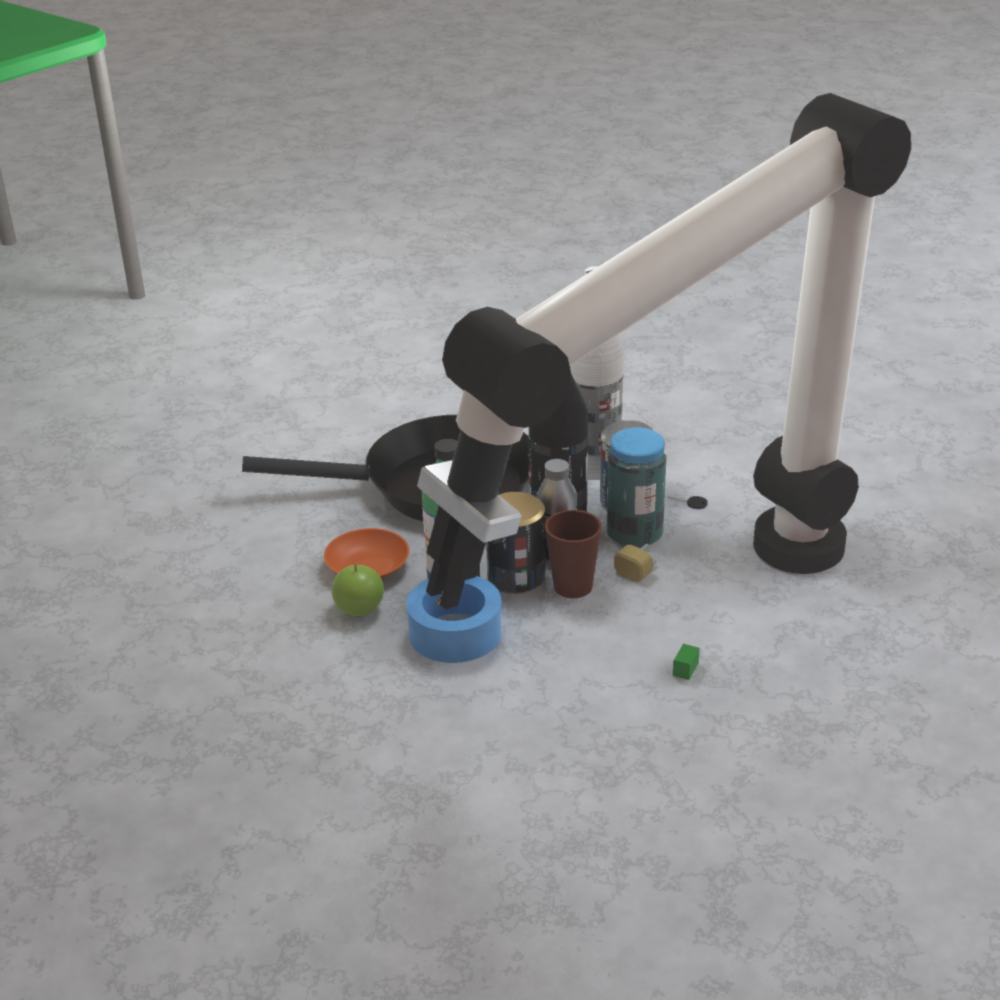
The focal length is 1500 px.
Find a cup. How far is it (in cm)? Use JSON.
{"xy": [573, 551], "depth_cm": 182.7}
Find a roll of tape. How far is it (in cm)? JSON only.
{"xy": [455, 634], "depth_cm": 175.5}
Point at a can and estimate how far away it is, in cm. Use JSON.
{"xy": [520, 550], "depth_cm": 184.7}
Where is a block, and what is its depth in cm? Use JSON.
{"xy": [686, 661], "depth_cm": 173.3}
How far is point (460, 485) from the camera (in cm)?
153.0
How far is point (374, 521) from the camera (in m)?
2.030
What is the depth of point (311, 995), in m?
1.387
